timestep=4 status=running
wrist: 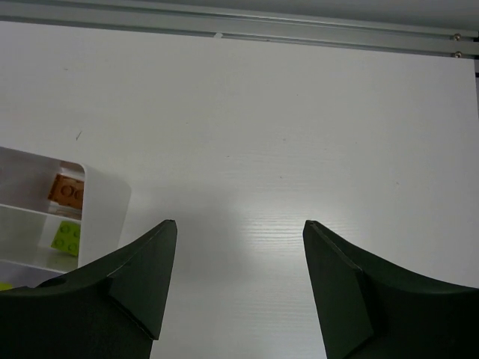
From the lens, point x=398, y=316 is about 6.0 centimeters away.
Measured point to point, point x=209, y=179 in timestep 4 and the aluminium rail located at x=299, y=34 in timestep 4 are 24.7 centimeters apart.
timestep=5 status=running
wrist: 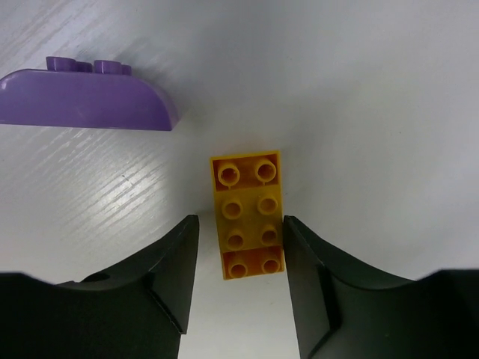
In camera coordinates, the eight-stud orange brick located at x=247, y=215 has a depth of 13.7 centimeters.
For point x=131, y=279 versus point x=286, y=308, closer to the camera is point x=131, y=279.
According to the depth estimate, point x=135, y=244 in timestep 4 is 10.7 centimeters from the camera.
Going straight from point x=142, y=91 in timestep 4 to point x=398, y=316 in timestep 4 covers 39.6 centimeters.
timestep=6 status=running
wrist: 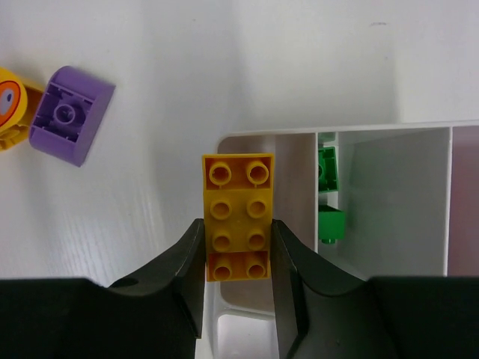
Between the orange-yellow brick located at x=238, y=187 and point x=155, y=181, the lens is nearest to the orange-yellow brick located at x=238, y=187.
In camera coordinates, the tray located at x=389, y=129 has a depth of 13.0 centimeters.
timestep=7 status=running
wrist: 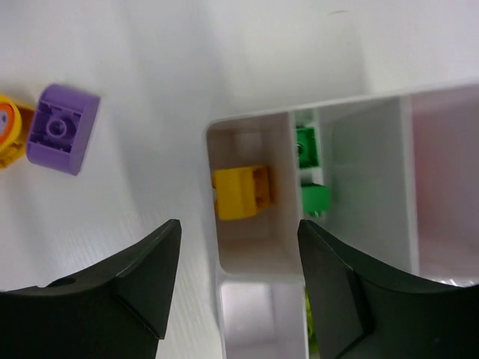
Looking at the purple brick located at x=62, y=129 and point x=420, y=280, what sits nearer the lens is point x=420, y=280.
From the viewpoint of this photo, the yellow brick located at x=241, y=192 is 18.9 centimeters away.
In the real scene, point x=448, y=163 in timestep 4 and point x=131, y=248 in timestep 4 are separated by 44.9 centimeters, point to point.
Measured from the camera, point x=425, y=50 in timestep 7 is 26.1 centimeters away.
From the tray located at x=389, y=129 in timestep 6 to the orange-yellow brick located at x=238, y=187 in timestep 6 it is 7.2 centimeters.
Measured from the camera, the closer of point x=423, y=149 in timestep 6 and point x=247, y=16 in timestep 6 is point x=423, y=149 in timestep 6.
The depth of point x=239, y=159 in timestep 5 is 13.0 centimeters.
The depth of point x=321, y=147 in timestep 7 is 24.4 centimeters.
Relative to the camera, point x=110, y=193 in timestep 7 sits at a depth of 23.5 centimeters.
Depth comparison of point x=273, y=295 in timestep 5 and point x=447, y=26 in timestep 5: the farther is point x=273, y=295 in timestep 5.
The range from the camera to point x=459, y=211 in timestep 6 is 17.5 centimeters.
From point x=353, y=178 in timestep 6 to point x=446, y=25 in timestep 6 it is 15.2 centimeters.
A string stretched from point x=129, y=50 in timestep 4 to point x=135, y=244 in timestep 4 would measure 36.9 centimeters.
